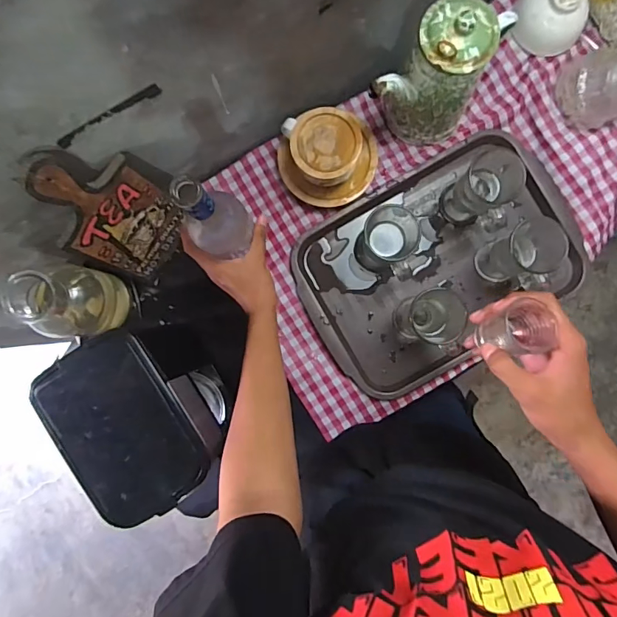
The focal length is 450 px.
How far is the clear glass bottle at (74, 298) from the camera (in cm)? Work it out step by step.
Edges: (0, 302), (132, 302)
True span ~ 18.7 cm
Span in pixels = 132 - 0 = 132 px
Depth = focal length * true span / span in pixels = 450 * 18.7 / 132 = 63.8 cm
